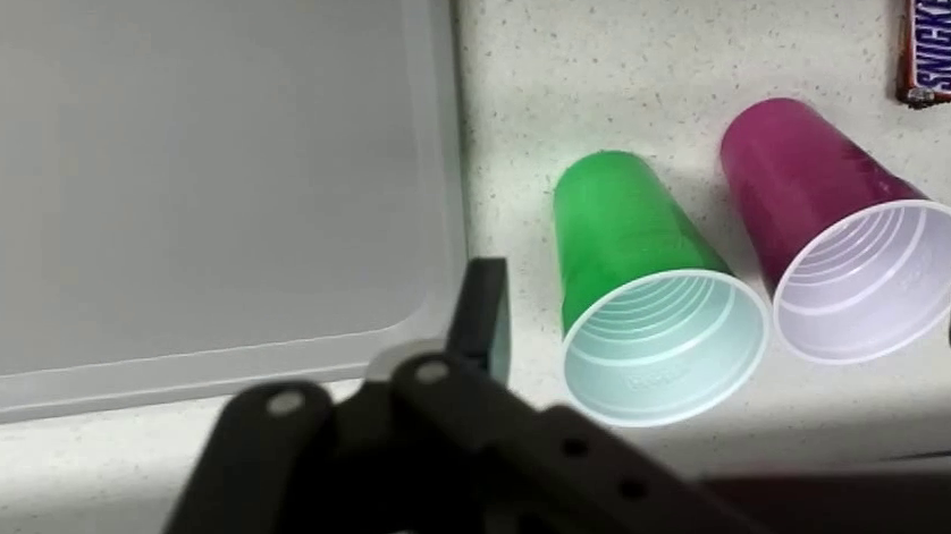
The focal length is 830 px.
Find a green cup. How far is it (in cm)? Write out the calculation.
Location: (666, 320)
Endpoints: (656, 178), (670, 422)
Span in pixels = sqrt((670 - 656)**2 + (422 - 178)**2) = 244 px
Real span ~ 11.4 cm
Depth = focal length * real span / span in pixels = 830 * 11.4 / 244 = 38.8 cm
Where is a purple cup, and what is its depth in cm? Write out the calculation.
Location: (853, 286)
Endpoints: (724, 174), (937, 325)
Span in pixels = sqrt((937 - 724)**2 + (325 - 174)**2) = 261 px
Real span ~ 12.1 cm
Depth = focal length * real span / span in pixels = 830 * 12.1 / 261 = 38.5 cm
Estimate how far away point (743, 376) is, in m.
0.367
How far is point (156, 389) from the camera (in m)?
0.439
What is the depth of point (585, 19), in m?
0.383
